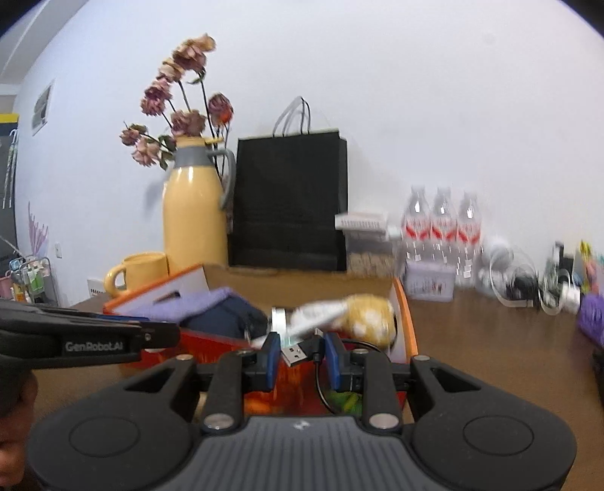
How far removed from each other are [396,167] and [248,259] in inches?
16.37

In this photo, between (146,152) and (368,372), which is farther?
(146,152)

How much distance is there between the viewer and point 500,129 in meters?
0.492

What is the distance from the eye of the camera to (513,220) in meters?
0.537

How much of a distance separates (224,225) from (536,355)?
61.1 cm

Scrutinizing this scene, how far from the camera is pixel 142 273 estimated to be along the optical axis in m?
0.472

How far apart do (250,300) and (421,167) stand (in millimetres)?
487

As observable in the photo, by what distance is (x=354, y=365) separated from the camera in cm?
9.8

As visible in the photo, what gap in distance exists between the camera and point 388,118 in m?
0.579

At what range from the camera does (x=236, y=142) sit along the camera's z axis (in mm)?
710

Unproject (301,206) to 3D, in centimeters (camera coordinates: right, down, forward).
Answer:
(-0.3, -13.9, 58.6)

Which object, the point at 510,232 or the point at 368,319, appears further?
the point at 510,232

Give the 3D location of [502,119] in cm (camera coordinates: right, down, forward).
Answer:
(49.1, -37.6, 48.2)

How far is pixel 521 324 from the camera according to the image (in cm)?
38.2

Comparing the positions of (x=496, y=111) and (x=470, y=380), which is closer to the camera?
(x=470, y=380)

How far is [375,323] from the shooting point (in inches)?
11.13

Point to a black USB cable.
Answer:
[302,350]

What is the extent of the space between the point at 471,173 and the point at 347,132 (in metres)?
0.320
